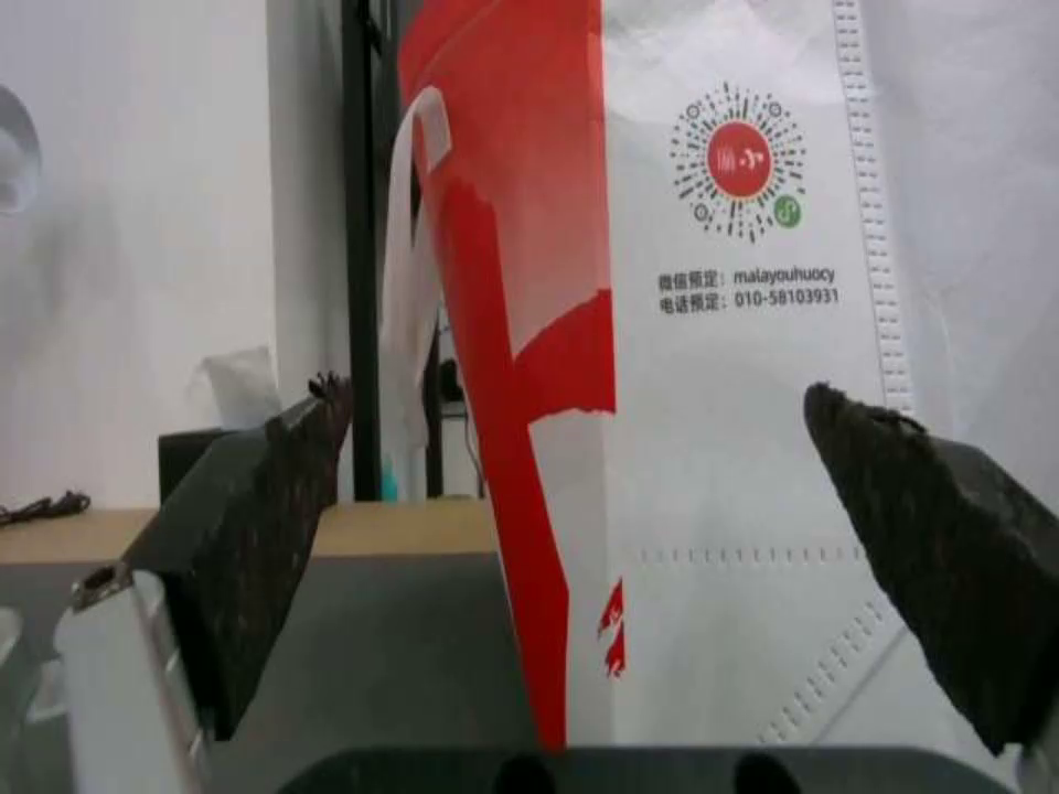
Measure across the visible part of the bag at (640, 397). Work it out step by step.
Real span ≈ 15.8 cm
Endpoints: (476, 425), (907, 353)
Apparent span = √((907 − 476)² + (425 − 353)²) = 437 px
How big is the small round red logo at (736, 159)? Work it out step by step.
Real span ≈ 2.2 cm
Endpoints: (707, 159), (771, 159)
Apparent span = 771 − 707 = 64 px
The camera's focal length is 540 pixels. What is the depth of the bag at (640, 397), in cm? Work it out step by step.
Depth = focal length × real span ÷ apparent span = 540 × 15.8 ÷ 437 = 19.5 cm
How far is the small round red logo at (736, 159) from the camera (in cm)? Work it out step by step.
Depth = focal length × real span ÷ apparent span = 540 × 2.2 ÷ 64 = 18.6 cm
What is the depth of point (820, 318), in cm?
17.2
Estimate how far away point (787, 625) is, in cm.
16.6
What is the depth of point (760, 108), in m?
0.185
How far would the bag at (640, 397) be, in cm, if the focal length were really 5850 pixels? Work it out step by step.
Depth = focal length × real span ÷ apparent span = 5850 × 15.8 ÷ 437 = 211.5 cm
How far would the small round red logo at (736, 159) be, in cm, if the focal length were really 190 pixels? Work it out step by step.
Depth = focal length × real span ÷ apparent span = 190 × 2.2 ÷ 64 = 6.5 cm
